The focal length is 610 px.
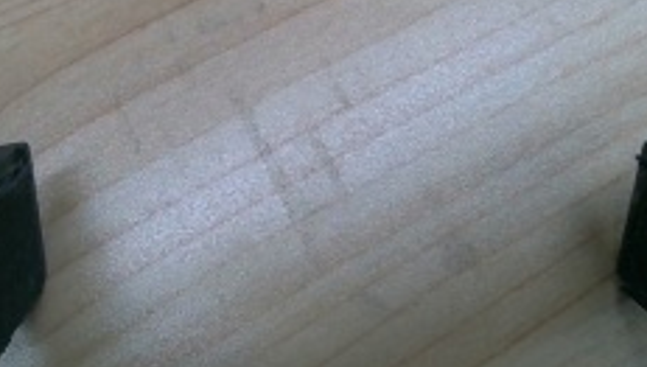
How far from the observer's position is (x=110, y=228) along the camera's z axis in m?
0.095

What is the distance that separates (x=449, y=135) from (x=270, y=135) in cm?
3.0

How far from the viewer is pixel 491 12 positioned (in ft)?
0.352

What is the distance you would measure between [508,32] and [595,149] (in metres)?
0.024

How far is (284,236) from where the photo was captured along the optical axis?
0.097 m

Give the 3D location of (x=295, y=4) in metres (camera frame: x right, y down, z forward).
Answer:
(-0.005, -0.032, 0.105)

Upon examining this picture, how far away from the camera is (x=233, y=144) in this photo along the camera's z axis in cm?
9.9

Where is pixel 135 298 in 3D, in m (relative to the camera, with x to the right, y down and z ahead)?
(-0.029, 0.018, 0.093)

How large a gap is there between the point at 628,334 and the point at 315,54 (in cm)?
6.5

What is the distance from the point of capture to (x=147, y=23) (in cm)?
10.2

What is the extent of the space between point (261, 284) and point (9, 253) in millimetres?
37

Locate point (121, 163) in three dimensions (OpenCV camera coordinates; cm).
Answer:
(-3.3, -0.3, 9.7)

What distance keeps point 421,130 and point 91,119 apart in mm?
55

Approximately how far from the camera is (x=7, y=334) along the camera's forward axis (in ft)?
0.253

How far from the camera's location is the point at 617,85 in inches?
4.18

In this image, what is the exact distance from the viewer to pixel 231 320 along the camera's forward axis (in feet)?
0.308

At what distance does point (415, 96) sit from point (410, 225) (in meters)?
0.022

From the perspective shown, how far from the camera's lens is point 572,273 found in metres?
0.099
